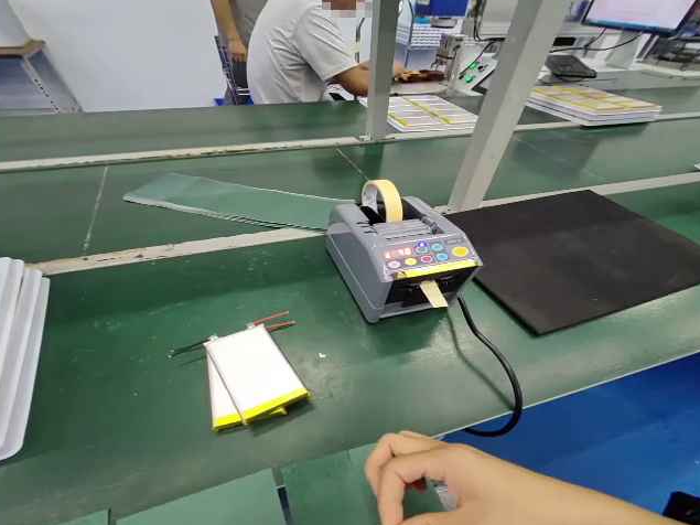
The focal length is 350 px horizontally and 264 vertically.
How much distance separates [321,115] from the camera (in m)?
1.356

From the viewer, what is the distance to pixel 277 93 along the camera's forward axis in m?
1.324

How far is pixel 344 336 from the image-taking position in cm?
40.6

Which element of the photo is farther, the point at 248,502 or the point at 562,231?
the point at 562,231

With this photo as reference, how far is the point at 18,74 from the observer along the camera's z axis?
247.6 centimetres

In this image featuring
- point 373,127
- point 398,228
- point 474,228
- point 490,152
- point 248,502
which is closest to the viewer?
point 248,502

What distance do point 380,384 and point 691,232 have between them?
27.39 inches

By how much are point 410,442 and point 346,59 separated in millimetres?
1477

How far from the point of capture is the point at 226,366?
32.9cm

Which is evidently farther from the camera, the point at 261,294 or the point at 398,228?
the point at 261,294

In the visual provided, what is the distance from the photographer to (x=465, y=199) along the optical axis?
625 mm

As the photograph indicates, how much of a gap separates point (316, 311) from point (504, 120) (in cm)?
43.3

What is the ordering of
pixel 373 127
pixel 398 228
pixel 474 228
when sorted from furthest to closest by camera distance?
pixel 373 127, pixel 474 228, pixel 398 228

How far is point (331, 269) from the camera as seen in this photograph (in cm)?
50.2

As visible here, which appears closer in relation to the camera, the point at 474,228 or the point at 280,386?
the point at 280,386

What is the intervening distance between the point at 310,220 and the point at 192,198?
0.793ft

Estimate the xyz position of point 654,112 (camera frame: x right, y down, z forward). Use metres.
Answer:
(1.067, -0.688, 1.264)

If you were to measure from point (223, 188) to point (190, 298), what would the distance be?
0.338 meters

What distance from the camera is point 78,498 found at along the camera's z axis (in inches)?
10.27

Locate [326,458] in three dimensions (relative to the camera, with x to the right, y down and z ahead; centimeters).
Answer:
(-2.1, 23.5, 28.9)

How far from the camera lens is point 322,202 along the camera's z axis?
0.631m

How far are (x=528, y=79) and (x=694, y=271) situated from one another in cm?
45.9

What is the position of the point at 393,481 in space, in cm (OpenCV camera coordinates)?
(2.6, 17.4, 19.0)
